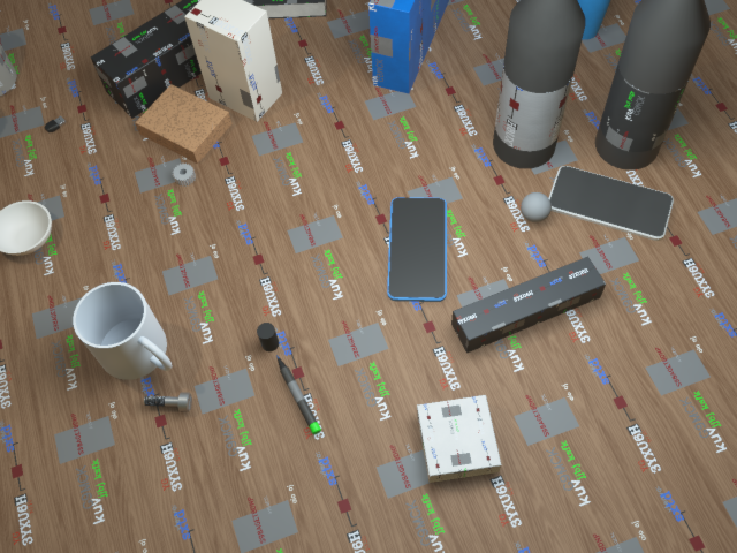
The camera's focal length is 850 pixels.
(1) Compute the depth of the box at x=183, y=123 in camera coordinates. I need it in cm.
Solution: 120.3 centimetres
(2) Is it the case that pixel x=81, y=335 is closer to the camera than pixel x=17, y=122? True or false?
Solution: true
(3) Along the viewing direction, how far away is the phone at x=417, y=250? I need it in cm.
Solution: 110.8 centimetres
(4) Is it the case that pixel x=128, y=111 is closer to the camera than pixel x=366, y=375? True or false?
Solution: false
